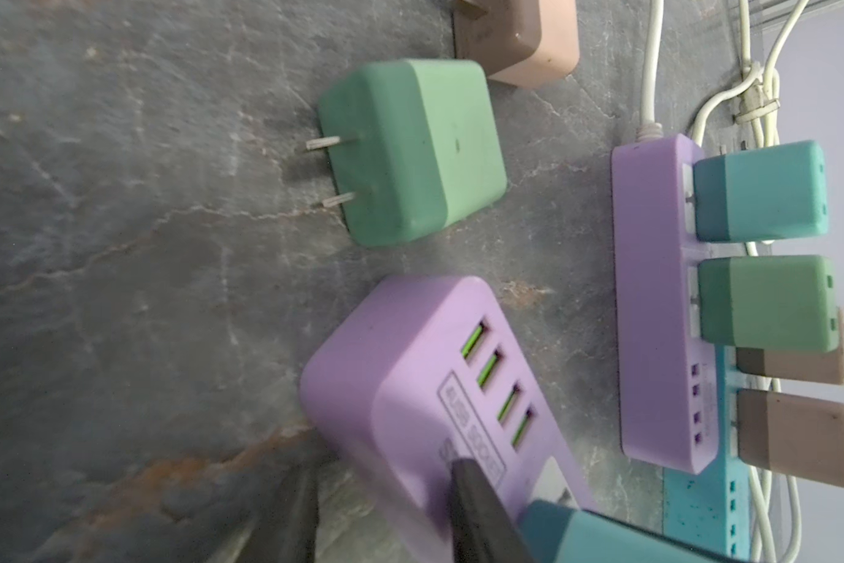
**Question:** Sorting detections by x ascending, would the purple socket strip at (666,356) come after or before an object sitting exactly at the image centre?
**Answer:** after

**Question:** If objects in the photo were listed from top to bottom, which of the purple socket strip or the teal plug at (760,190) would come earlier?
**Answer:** the teal plug

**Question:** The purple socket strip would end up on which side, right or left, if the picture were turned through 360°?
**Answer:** right

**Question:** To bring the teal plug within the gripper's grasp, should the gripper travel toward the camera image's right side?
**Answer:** yes

